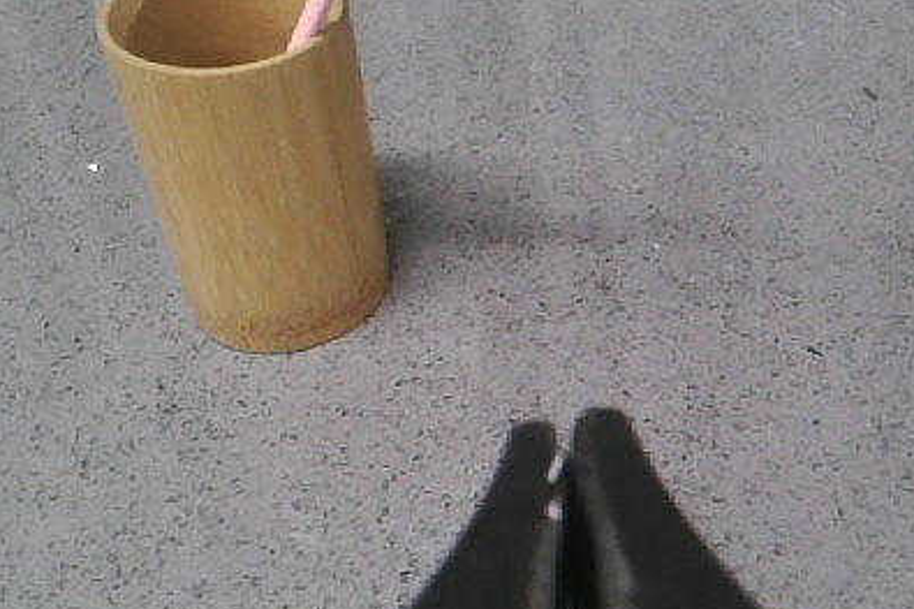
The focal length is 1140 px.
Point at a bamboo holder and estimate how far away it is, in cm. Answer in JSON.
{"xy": [248, 130], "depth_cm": 35.5}
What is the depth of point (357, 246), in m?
0.415
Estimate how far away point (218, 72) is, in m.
0.341
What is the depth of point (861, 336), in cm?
43.1
